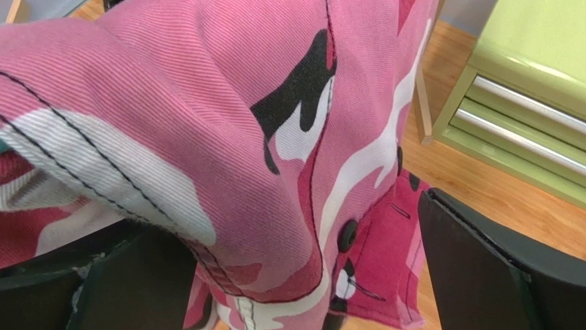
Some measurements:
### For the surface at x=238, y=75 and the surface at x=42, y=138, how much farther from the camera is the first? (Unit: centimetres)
2.4

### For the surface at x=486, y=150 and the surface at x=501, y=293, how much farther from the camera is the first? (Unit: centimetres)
46.1

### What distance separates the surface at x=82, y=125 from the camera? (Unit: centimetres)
8.3

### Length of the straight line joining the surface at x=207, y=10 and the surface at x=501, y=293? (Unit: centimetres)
9.0

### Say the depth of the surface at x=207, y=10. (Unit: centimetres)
10.2

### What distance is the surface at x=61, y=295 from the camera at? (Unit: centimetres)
7.1

